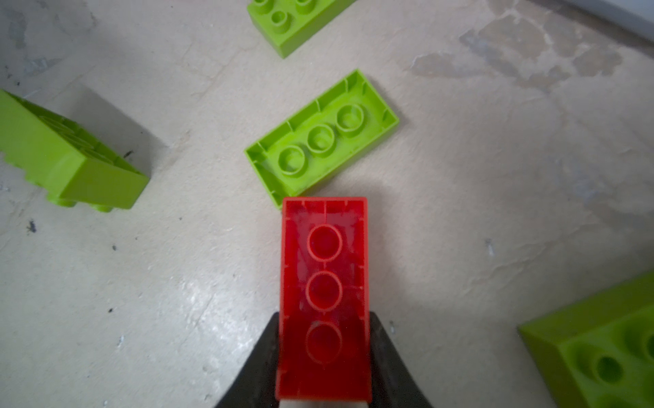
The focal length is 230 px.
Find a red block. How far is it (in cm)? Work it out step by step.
Location: (323, 366)
Opposite edges: (281, 299), (368, 299)
Size in the image = 368 - 281 = 87 px
True size ≈ 3.1 cm
Depth = focal length × true size / size in the image = 230 × 3.1 / 87 = 8.2 cm
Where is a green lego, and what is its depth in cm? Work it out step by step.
Location: (348, 119)
Opposite edges: (262, 181), (379, 96)
Size in the image = √((379 - 262)² + (181 - 96)²) = 145 px
True size ≈ 6.3 cm
Depth = focal length × true size / size in the image = 230 × 6.3 / 145 = 10.0 cm
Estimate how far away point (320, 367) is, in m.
0.079
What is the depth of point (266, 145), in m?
0.110
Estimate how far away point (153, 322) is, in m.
0.111
